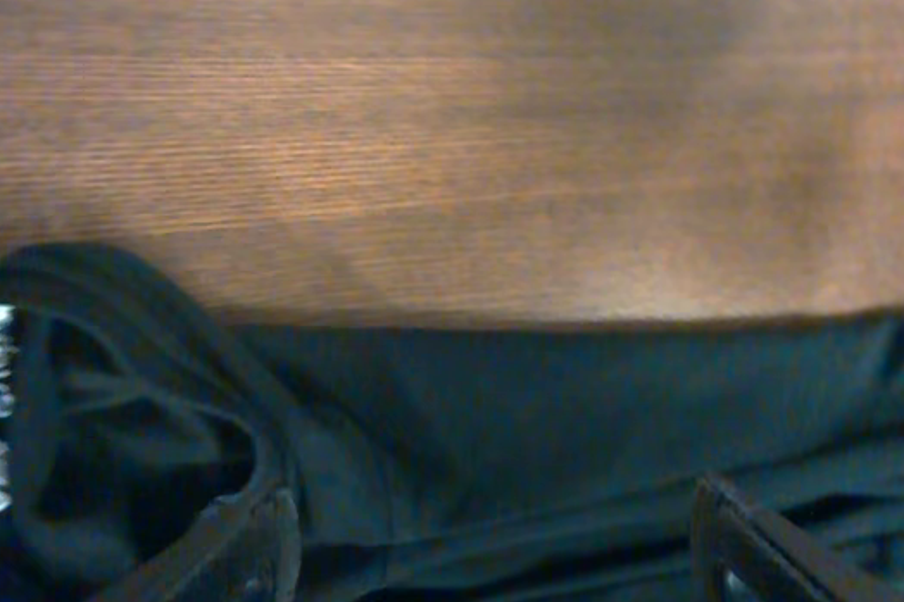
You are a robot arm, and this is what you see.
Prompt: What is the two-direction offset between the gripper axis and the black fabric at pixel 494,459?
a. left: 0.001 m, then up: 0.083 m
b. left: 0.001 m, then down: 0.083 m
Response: b.

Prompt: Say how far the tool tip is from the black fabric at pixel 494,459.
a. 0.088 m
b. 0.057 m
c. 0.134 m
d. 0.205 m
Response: c.

